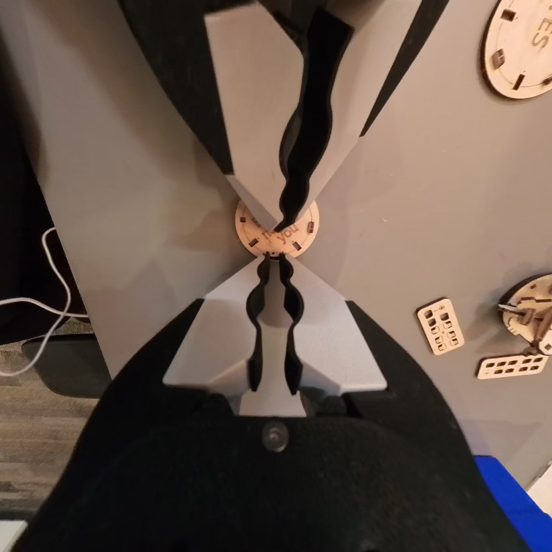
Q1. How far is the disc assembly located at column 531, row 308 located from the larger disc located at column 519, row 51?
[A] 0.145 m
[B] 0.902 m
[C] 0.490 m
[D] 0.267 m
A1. [A]

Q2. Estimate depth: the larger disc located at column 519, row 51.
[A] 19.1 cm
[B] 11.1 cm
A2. [B]

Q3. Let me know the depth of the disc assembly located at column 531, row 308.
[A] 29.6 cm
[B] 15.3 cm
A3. [B]

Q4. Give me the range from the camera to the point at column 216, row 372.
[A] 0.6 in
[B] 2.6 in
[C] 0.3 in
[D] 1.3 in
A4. [B]

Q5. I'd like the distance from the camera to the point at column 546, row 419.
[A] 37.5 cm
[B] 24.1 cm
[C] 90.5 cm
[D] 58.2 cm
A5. [B]

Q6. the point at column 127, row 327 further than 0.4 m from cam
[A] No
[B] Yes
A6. [A]

